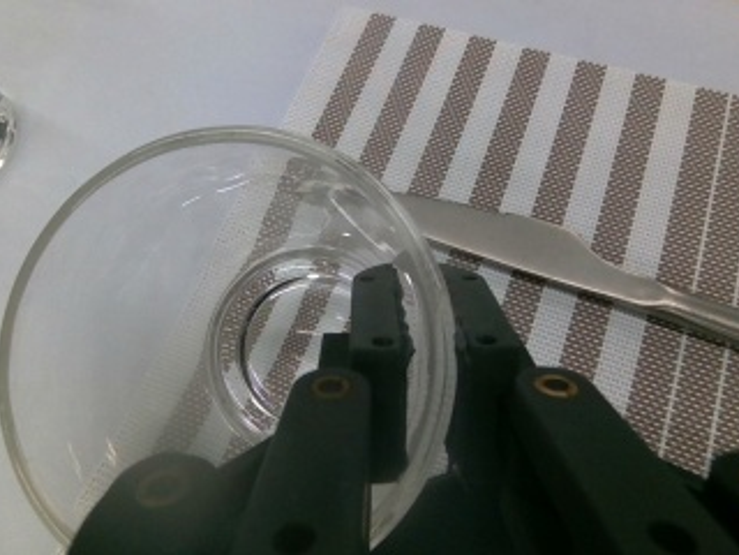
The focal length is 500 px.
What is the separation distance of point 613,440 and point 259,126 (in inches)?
7.19

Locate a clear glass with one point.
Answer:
(116, 287)

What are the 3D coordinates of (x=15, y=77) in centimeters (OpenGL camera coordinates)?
(-16.4, 9.3, -23.1)

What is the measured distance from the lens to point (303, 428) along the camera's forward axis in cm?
6.5

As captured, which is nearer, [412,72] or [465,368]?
[465,368]

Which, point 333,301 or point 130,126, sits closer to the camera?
point 333,301

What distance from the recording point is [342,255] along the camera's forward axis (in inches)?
6.89

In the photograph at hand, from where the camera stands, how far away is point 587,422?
0.064 meters

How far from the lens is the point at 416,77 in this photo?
206mm

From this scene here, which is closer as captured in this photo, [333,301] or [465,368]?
[465,368]

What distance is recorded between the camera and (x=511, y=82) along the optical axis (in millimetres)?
200

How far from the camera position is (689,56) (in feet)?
0.642

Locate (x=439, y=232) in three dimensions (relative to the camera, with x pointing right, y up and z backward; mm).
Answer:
(25, 16, -179)

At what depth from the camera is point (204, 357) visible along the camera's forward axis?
172 mm

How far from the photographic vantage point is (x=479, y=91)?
7.90 inches

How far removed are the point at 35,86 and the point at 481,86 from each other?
199 millimetres

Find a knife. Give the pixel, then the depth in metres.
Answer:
[601,278], 0.167 metres

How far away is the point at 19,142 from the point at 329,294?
15.9 cm

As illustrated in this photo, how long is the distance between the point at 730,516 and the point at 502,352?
0.034 meters
